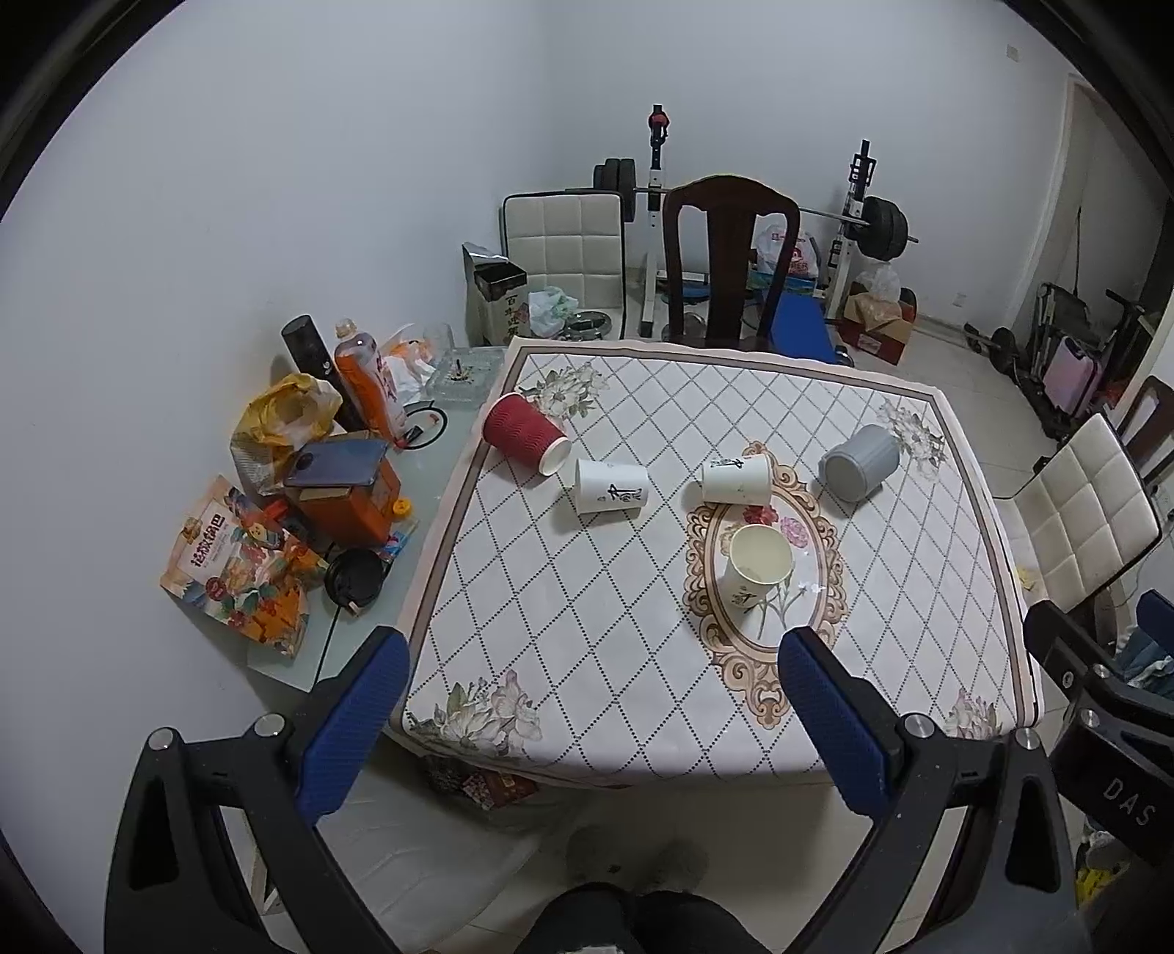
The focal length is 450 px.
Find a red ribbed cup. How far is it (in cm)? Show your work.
Position in the image: (515, 425)
Edge pixels: (490, 409), (564, 460)
Span in the image = √((564 - 490)² + (460 - 409)²) = 90 px
Physical span ≈ 12.8 cm
Distance from the camera = focal length · physical span / span in the image = 450 · 12.8 / 90 = 64.0 cm
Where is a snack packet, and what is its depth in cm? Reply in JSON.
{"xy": [234, 564], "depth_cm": 43.5}
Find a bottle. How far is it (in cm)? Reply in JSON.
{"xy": [356, 356], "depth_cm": 57.3}
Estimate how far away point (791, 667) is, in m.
0.101
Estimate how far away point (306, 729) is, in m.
0.066
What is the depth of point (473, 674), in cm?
48.0
